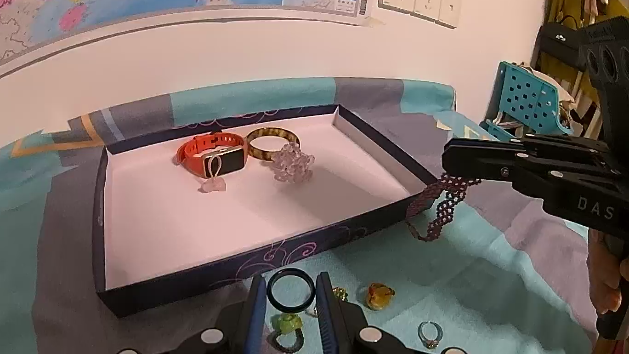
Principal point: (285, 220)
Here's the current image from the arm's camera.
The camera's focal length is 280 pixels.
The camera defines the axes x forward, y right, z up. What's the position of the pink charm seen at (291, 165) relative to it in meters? (0.273, 0.002, 0.044)
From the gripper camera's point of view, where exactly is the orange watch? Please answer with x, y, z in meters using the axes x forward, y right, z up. (0.258, -0.066, 0.044)
